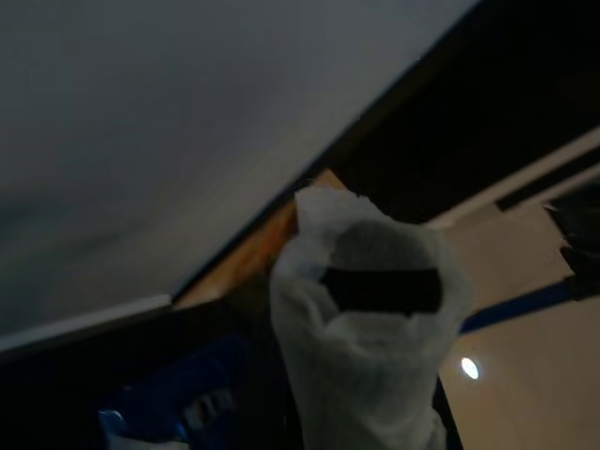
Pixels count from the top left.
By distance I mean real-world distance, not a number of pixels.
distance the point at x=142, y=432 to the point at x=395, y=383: 63 cm.
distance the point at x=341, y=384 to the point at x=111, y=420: 61 cm.
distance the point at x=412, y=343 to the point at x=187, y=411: 67 cm.
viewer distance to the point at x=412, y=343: 8 cm.
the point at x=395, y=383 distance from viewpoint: 8 cm.
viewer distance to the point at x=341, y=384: 9 cm.
